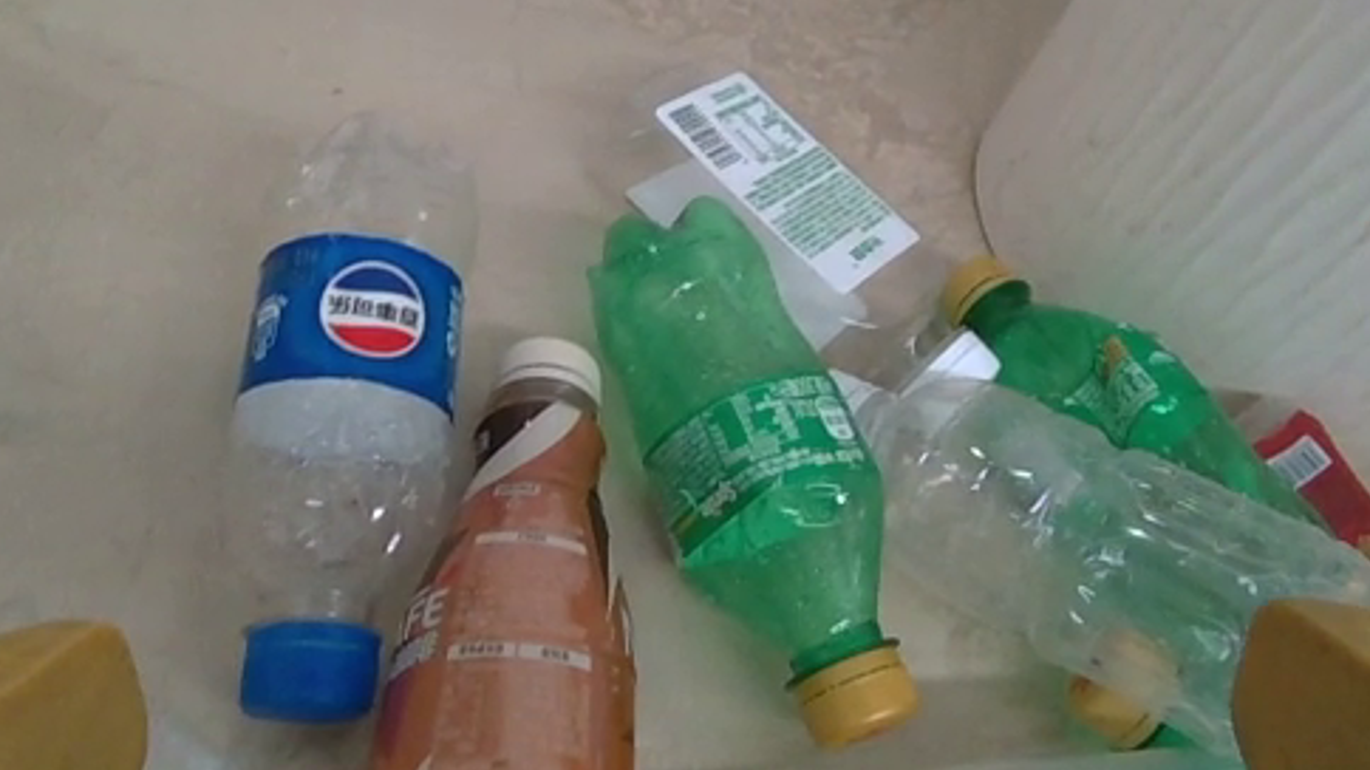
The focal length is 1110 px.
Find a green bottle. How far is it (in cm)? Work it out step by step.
Location: (751, 451)
Endpoints: (672, 228), (857, 733)
Span in the image = √((857 - 672)² + (733 - 228)²) = 538 px
True span ≈ 15.0 cm
Depth = focal length · true span / span in the image = 1110 · 15.0 / 538 = 30.9 cm
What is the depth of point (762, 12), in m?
0.520
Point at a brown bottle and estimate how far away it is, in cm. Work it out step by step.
Location: (505, 692)
Endpoints: (399, 639), (631, 649)
Span in the image = √((631 - 399)² + (649 - 639)²) = 232 px
True span ≈ 5.2 cm
Depth = focal length · true span / span in the image = 1110 · 5.2 / 232 = 24.9 cm
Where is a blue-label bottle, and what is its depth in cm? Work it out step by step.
Location: (349, 409)
Endpoints: (320, 722), (371, 124)
Span in the image = √((371 - 320)² + (722 - 124)²) = 600 px
True span ≈ 15.4 cm
Depth = focal length · true span / span in the image = 1110 · 15.4 / 600 = 28.5 cm
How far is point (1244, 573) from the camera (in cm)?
26.9
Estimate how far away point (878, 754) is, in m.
0.314
